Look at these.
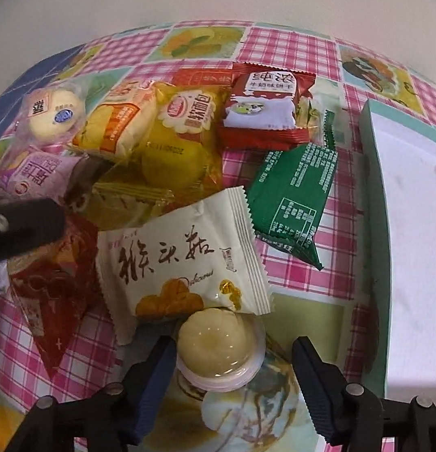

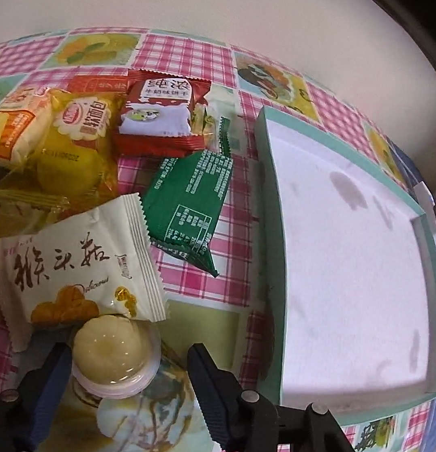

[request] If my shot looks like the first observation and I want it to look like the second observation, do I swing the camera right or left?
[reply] right
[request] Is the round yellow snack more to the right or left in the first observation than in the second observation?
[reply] right
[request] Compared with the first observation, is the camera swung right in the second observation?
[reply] yes
